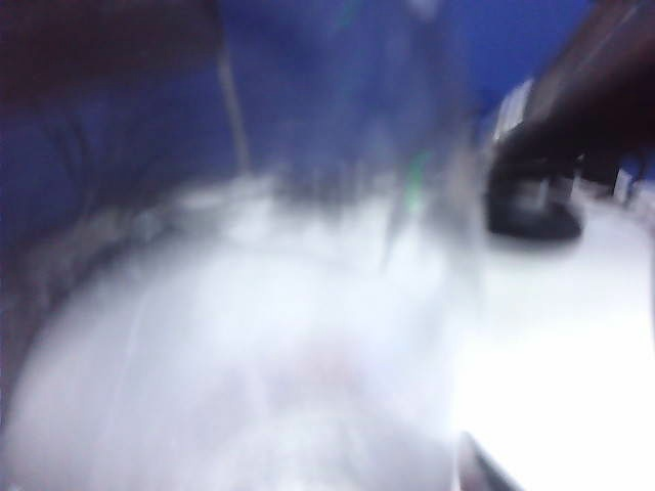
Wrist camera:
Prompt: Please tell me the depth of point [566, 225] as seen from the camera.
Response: 31 centimetres

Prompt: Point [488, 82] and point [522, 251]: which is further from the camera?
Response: point [488, 82]

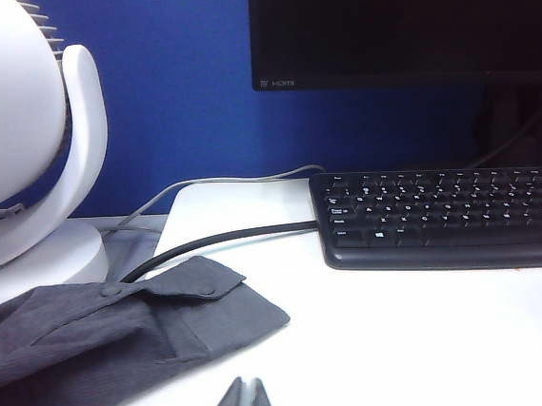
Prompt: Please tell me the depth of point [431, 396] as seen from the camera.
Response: 24 centimetres

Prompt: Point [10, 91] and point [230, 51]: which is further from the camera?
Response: point [230, 51]

